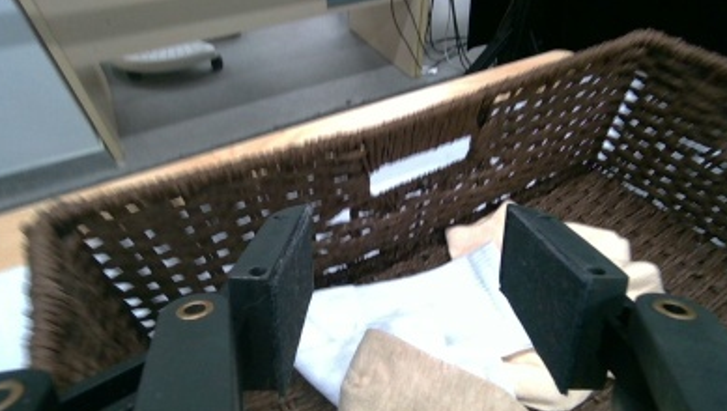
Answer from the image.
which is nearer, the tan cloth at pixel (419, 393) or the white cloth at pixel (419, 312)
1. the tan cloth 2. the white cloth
1
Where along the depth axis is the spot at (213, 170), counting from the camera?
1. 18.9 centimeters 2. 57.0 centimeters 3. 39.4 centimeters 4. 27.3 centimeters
1
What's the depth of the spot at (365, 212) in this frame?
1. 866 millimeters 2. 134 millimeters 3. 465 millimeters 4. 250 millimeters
4
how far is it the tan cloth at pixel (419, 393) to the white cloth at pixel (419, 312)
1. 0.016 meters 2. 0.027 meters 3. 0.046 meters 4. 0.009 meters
3
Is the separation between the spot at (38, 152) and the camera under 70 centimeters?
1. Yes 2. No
2
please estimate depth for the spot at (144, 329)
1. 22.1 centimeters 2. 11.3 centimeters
1
